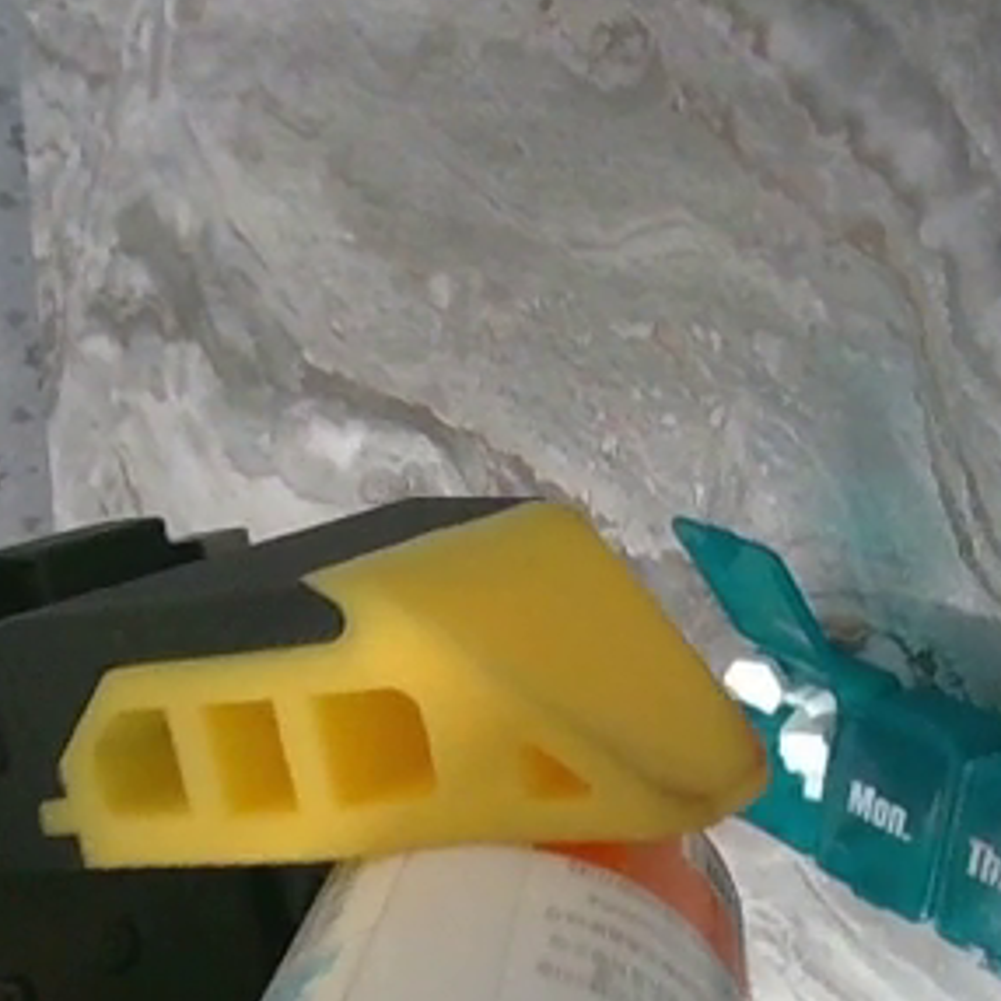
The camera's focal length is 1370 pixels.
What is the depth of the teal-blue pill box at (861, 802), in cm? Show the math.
Physical size: about 4.2 cm
Edge pixels: (823, 868), (929, 686)
Size in the image = sqrt((929 - 823)^2 + (868 - 686)^2) = 211 px
Distance = focal length * physical size / size in the image = 1370 * 4.2 / 211 = 27.3 cm
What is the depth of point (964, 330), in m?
0.258
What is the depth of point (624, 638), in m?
0.122
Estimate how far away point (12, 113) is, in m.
0.722
